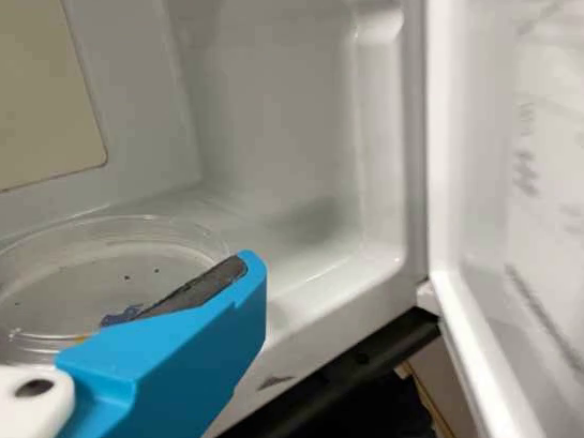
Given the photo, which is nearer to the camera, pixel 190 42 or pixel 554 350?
pixel 554 350

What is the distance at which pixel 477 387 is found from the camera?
0.190 meters

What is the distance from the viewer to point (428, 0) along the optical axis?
8.80 inches

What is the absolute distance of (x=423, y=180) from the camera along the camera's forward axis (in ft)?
0.849

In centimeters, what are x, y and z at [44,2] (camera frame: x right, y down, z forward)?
(-18.8, -16.5, 37.3)

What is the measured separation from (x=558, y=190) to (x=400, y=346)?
19.2cm

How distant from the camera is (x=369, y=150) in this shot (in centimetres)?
27.7

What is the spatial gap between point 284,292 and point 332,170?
85 millimetres

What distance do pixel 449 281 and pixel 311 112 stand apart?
135 mm

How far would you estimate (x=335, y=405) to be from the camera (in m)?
0.263

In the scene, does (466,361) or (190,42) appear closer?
(466,361)

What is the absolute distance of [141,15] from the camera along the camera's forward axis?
0.414 meters

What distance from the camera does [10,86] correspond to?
14.76 inches

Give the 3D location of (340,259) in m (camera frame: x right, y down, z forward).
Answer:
(0.030, 0.026, 0.304)

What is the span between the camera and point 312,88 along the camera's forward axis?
0.300 m

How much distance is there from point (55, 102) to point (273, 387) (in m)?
0.295

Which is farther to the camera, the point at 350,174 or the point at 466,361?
the point at 350,174

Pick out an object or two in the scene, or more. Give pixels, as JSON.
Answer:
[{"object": "petri dish", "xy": [60, 278]}]
